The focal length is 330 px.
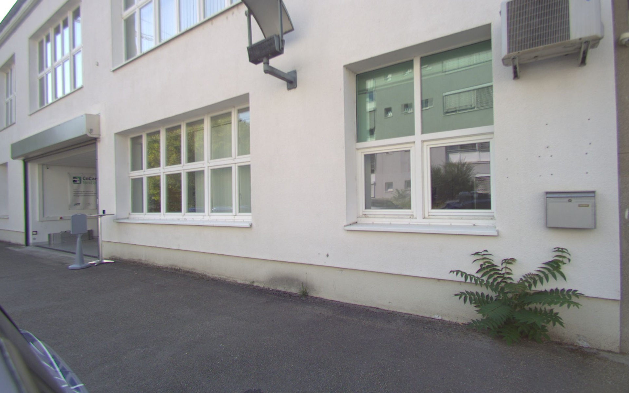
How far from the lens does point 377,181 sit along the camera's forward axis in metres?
4.49

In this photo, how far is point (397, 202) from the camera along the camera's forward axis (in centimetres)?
430

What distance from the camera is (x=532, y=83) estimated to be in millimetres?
3109

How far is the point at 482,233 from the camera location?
11.0 ft

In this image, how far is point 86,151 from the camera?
9.90 meters

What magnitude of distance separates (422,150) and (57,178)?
14.6 metres

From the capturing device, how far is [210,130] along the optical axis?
6.51m

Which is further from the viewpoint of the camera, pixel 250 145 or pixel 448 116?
pixel 250 145

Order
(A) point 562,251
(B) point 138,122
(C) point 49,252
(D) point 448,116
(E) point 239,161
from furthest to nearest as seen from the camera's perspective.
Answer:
1. (C) point 49,252
2. (B) point 138,122
3. (E) point 239,161
4. (D) point 448,116
5. (A) point 562,251

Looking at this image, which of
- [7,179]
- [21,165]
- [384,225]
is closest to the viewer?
[384,225]

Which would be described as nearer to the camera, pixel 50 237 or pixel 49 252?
pixel 49 252

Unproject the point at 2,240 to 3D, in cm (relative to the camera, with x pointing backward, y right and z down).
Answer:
(-1409, -1323, 189)

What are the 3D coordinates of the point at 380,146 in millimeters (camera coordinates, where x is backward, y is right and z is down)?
(-4388, 951, -639)

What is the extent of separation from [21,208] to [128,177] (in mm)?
7674

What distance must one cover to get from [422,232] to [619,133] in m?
1.88

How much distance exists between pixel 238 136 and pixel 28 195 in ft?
37.1

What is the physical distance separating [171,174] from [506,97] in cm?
650

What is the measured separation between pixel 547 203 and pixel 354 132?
7.69 ft

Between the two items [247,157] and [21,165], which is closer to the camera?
[247,157]

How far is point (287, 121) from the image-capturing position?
4.85 metres

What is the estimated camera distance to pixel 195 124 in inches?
281

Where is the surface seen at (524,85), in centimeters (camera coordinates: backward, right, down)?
(-316, 207, -103)

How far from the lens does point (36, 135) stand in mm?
11377
